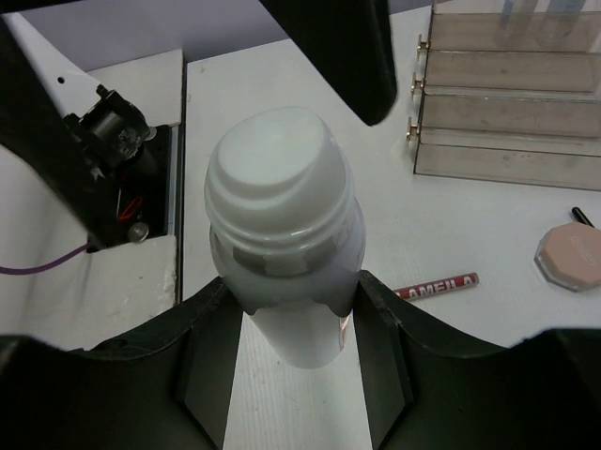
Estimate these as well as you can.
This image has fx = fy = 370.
| distance camera to the round pink compact at (568, 258) | 362 mm |
| the round pink compact at (568, 258) to the spot at (193, 309) dist | 398 mm |
| the spot at (266, 411) camera distance | 365 mm |
| the spot at (343, 408) camera depth | 356 mm |
